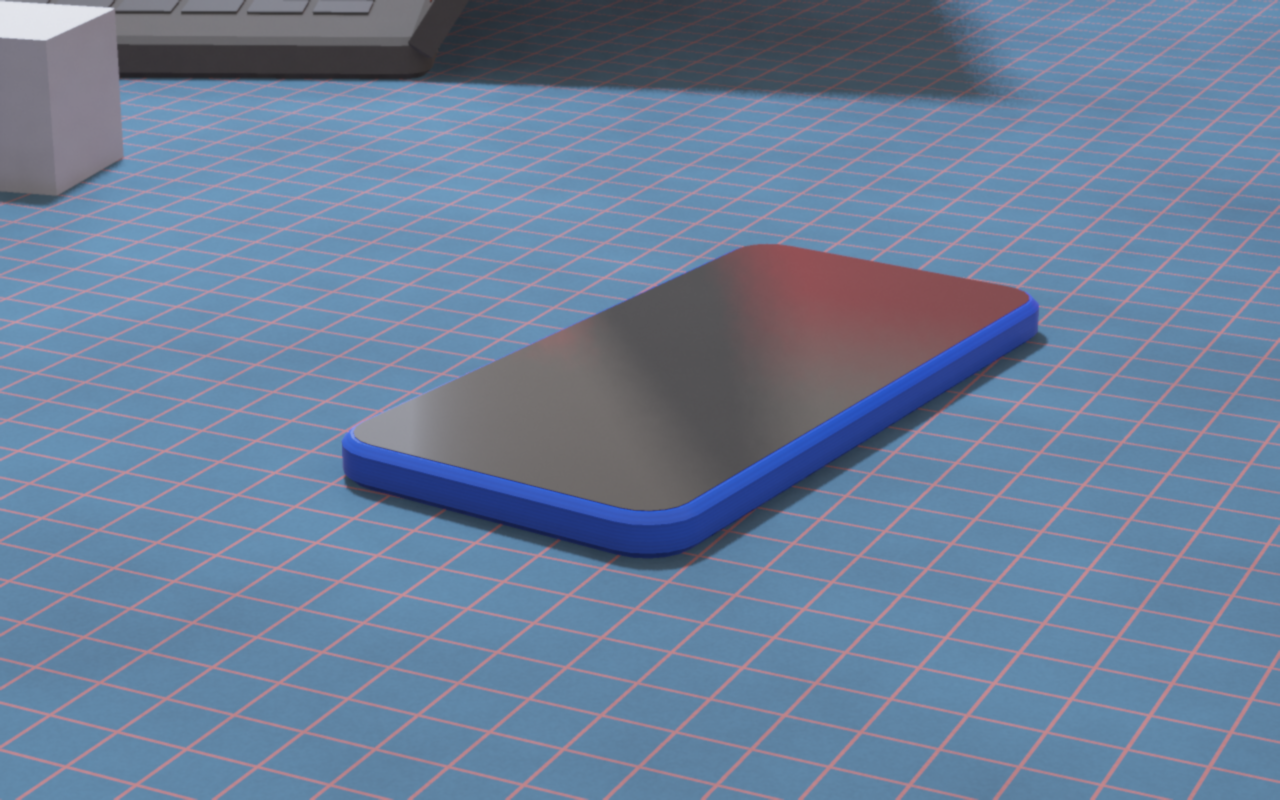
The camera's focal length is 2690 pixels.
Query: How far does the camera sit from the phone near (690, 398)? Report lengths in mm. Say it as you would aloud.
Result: four hundred eighty-three millimetres
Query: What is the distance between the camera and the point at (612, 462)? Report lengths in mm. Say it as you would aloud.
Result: four hundred fifty-three millimetres
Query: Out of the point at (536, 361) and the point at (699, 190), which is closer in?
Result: the point at (536, 361)
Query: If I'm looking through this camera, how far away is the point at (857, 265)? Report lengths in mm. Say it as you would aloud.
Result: five hundred sixty millimetres
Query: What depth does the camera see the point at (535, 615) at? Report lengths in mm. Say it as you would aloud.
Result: four hundred fifteen millimetres
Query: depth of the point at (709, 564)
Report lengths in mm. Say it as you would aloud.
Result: four hundred thirty-three millimetres
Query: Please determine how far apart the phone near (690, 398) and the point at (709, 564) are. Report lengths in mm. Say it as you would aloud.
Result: fifty-six millimetres
